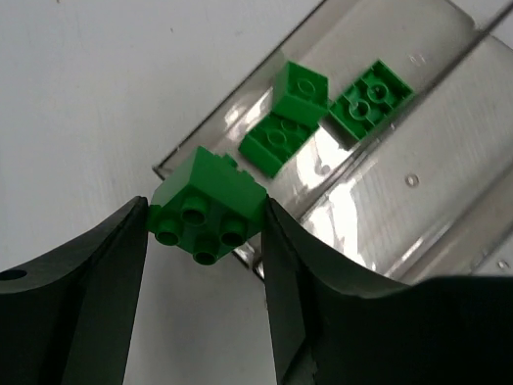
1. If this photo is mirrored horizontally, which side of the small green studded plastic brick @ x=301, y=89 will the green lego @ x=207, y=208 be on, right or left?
Right
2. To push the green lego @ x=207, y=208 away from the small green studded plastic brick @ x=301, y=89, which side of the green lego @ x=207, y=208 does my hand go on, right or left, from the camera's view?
Right
